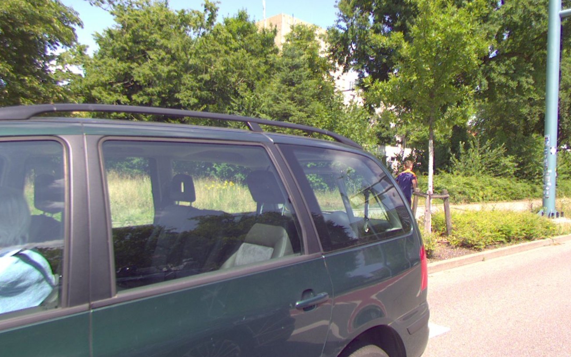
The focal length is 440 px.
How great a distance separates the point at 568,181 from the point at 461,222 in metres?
24.8

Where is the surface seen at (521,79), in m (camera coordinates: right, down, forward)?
(12.62, -5.08, 23.48)

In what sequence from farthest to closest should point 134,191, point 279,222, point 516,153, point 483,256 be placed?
1. point 516,153
2. point 483,256
3. point 279,222
4. point 134,191

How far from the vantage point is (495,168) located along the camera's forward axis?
2414 cm

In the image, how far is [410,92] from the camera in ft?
28.8

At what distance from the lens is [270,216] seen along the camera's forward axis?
365cm

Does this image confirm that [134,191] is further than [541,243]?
No

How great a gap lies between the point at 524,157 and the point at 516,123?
14.1 m

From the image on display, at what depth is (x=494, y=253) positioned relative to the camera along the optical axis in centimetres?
852

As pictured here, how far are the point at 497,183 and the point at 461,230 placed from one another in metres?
15.9

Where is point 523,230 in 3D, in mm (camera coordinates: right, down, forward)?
(5482, 1149, 10130)

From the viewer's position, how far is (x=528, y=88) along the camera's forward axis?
78.2 feet

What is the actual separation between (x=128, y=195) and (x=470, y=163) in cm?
2310

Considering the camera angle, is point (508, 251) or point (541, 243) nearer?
point (508, 251)

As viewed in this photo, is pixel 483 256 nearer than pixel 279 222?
No

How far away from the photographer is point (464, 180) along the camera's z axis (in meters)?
21.4

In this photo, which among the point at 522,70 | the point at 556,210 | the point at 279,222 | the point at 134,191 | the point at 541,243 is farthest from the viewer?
the point at 522,70

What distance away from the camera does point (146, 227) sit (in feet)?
10.5

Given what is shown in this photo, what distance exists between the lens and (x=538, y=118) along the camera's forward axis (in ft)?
109

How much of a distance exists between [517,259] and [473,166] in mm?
15217

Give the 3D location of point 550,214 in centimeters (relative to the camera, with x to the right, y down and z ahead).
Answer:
(778, 101, 1291)

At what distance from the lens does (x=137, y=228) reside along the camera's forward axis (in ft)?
10.3

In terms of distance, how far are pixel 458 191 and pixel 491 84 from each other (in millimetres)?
10110
